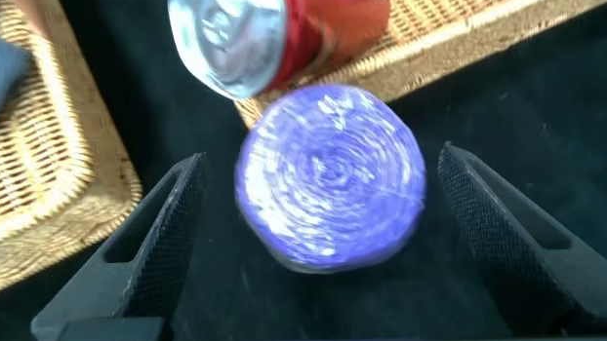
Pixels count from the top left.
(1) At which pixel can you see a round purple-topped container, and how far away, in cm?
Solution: x=330, y=176, 10.2 centimetres
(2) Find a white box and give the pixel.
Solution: I can't find the white box in this picture.
